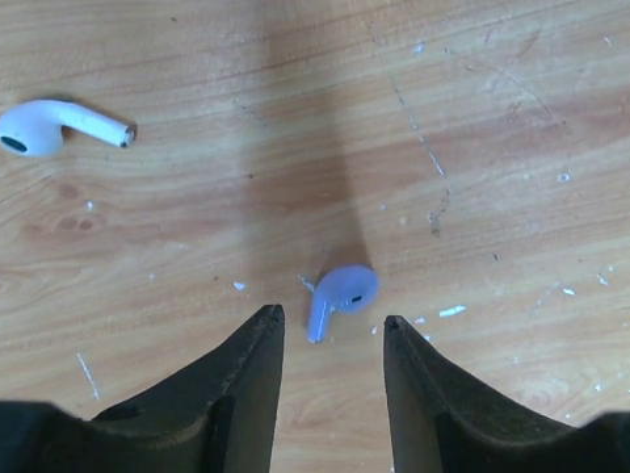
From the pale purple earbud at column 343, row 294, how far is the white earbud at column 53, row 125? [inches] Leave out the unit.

3.7

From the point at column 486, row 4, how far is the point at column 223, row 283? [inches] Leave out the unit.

4.3

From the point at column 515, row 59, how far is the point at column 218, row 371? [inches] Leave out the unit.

4.2

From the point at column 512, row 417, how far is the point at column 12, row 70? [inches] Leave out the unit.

5.8

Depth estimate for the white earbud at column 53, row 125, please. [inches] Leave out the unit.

5.5

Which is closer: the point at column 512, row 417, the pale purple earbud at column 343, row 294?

point at column 512, row 417

